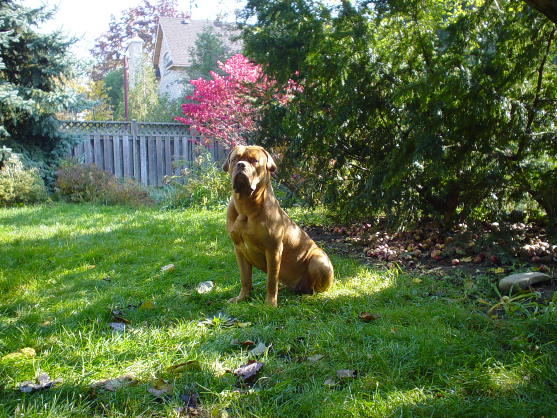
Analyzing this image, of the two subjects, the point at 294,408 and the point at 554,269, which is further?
the point at 554,269

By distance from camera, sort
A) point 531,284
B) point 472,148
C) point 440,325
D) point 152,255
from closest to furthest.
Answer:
point 440,325
point 531,284
point 472,148
point 152,255

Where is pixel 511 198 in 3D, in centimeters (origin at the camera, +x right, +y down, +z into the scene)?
(258, -11, 477)

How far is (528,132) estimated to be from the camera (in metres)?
4.52

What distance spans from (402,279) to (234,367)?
2.40 m

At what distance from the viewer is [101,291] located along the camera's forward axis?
13.3 feet

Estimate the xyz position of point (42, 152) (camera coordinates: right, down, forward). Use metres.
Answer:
(-6.62, -1.59, 12.10)

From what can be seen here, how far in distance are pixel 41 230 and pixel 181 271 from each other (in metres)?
3.41

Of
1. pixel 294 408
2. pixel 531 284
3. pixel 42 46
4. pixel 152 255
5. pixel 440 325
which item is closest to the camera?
pixel 294 408

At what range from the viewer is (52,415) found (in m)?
2.01

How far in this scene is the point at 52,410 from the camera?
6.67 feet

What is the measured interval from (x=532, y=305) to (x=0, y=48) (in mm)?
13384

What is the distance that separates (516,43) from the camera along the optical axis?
448 centimetres

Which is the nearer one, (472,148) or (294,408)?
(294,408)

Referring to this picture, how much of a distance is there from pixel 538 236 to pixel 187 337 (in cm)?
408

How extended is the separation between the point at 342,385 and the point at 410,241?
357 cm

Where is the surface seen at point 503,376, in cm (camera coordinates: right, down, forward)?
(124, 92, 238)

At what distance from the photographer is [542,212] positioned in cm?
495

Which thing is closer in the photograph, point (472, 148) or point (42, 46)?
point (472, 148)

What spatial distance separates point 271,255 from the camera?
11.7 ft

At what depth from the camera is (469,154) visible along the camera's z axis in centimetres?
470

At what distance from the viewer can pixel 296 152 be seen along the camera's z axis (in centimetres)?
624

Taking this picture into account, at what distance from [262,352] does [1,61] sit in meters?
11.9
